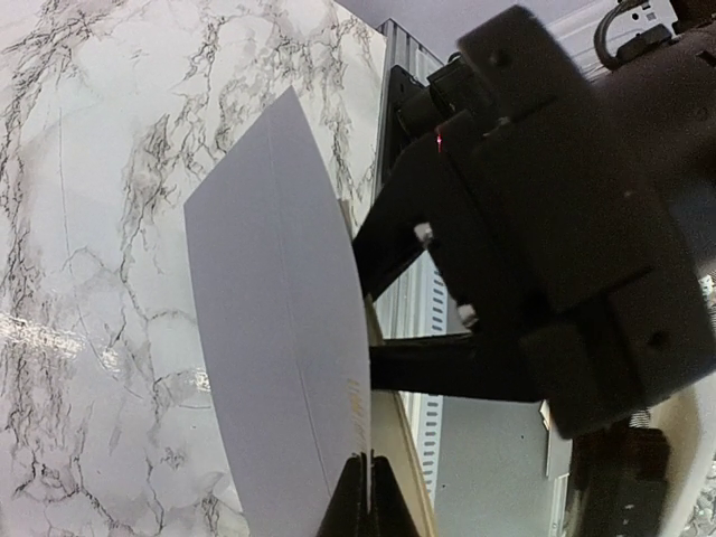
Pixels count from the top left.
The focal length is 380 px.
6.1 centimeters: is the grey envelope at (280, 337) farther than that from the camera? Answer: Yes.
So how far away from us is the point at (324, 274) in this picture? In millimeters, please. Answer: Approximately 109 millimeters.
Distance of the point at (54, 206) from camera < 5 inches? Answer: No.
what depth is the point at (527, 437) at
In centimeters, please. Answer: Approximately 51.8 centimeters.
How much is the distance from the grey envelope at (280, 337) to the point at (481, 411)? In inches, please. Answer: Approximately 15.5 inches.
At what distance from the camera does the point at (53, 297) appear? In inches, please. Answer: Approximately 7.1 inches.
